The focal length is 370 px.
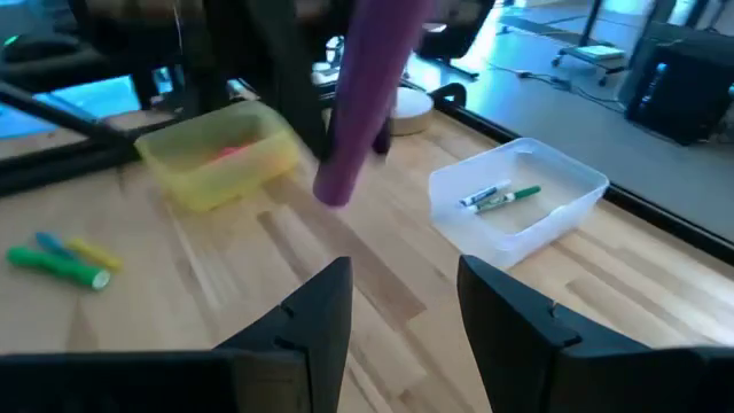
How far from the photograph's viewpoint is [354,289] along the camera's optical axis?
1.257ft

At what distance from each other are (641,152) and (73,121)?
2.860 m

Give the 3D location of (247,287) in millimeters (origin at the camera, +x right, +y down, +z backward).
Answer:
(-133, 84, -383)

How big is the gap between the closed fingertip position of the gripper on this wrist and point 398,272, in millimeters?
298

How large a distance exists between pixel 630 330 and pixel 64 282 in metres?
0.571

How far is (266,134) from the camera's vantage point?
23.07 inches

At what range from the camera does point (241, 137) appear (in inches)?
23.41

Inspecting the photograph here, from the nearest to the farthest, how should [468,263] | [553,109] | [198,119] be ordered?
[468,263]
[198,119]
[553,109]

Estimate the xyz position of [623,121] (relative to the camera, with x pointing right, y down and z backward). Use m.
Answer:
(1.841, -0.632, -2.718)

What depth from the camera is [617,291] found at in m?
0.386

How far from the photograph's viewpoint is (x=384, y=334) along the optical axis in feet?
1.128

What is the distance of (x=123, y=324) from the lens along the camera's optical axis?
346 mm

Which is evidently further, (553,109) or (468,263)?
(553,109)

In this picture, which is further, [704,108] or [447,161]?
[704,108]

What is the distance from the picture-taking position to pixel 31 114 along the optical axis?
0.461 metres

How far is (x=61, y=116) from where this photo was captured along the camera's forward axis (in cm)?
47.5

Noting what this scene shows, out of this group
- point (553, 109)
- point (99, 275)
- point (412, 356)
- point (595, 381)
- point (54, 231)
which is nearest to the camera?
point (595, 381)

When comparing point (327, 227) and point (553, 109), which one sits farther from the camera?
point (553, 109)

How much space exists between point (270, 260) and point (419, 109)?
382mm

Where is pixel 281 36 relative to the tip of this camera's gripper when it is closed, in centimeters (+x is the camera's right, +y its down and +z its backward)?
(-4.6, -8.3, -3.0)

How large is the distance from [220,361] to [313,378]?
1.30 inches

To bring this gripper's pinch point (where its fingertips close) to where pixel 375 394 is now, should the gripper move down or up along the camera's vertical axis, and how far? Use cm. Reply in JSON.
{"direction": "down", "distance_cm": 13.5}

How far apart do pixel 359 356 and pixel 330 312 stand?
0.276m

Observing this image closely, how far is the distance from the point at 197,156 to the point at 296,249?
0.248 metres

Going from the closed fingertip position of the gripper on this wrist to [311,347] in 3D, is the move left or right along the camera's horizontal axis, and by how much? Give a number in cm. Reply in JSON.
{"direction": "left", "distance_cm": 2.1}

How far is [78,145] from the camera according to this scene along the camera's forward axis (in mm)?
553

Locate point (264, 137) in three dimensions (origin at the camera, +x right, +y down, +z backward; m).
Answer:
(-0.177, -0.111, -0.591)
